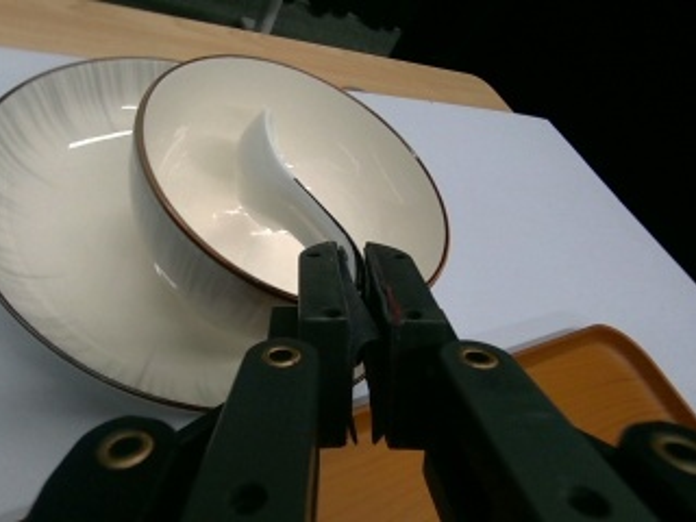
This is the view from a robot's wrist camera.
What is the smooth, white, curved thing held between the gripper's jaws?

It's a white spoon.

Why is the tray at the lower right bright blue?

It isn't blue; it's orange-brown.

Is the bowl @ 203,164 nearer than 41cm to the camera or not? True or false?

true

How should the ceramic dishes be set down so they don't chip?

Slowly and gently.

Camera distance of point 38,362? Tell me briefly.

14.9cm or so.

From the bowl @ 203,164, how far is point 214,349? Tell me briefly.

I get 7.1cm.

